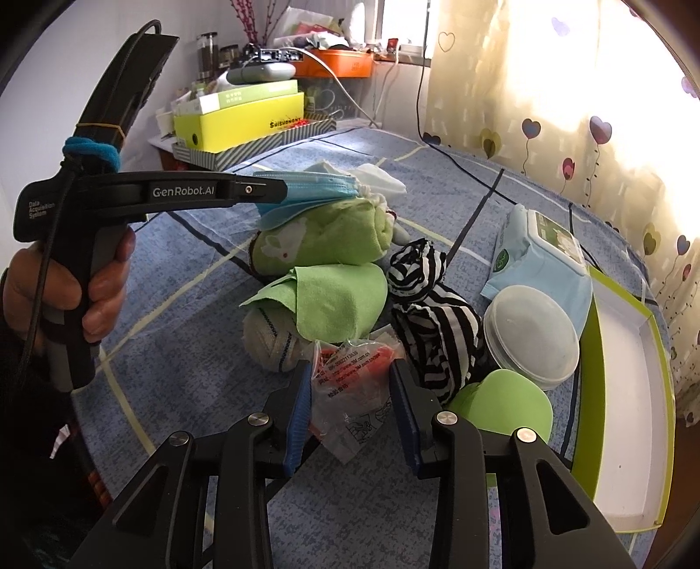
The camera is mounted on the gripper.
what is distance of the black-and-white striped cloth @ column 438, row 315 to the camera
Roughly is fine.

I'd say 14 cm.

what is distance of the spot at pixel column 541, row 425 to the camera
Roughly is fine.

I'd say 9 cm.

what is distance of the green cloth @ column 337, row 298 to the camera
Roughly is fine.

I'd say 15 cm.

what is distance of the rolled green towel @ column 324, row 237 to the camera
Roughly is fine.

I'd say 18 cm.

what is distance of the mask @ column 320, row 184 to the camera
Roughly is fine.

I'd say 19 cm.

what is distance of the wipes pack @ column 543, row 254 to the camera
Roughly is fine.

I'd say 17 cm.

